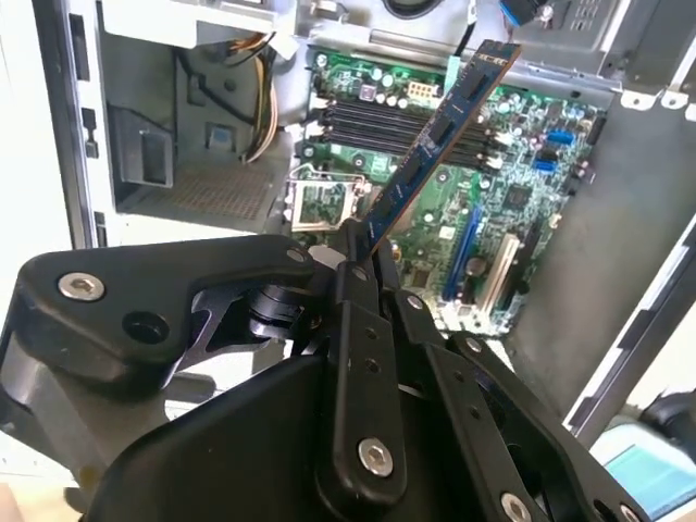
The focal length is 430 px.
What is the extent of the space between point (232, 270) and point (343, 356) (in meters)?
0.03

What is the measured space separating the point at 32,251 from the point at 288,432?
0.771ft

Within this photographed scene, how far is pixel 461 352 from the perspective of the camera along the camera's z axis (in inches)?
4.27

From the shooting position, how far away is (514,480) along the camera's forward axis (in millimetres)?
69

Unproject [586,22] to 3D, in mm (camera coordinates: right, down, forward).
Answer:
(128, -128, 228)

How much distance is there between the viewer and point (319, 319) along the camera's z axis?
0.363 feet

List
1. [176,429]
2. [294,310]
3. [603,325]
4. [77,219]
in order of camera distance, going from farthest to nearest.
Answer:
1. [603,325]
2. [77,219]
3. [294,310]
4. [176,429]

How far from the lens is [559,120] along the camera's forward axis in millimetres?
353

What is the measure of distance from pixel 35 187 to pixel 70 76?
0.198 ft

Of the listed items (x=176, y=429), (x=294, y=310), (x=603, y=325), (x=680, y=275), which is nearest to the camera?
(x=176, y=429)

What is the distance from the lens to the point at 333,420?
0.07 m

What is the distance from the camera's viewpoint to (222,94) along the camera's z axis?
352 mm

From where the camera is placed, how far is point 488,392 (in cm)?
10.2

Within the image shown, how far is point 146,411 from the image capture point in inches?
2.62

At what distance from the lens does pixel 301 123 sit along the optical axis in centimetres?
35.2

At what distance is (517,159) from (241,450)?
0.37 metres

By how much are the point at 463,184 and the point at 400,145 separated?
69 mm

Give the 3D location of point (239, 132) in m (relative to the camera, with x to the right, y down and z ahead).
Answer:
(-0.092, -0.109, 0.366)

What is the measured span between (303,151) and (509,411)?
1.005 feet

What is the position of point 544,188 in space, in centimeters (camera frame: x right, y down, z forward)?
(17.7, -6.4, 38.4)

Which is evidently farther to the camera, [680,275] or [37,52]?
[680,275]

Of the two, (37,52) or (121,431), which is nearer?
(121,431)

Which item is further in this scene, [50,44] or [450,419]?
[50,44]
